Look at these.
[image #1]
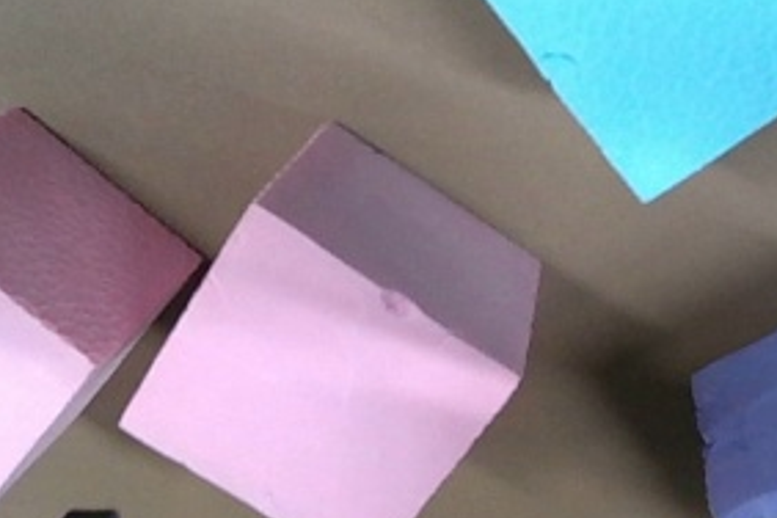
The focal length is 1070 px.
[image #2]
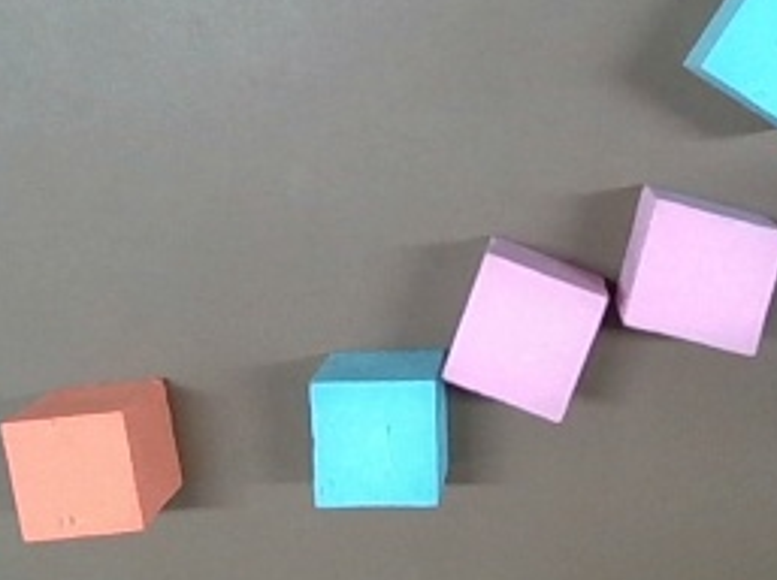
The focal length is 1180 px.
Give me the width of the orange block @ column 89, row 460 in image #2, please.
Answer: It measures about 0.083m.
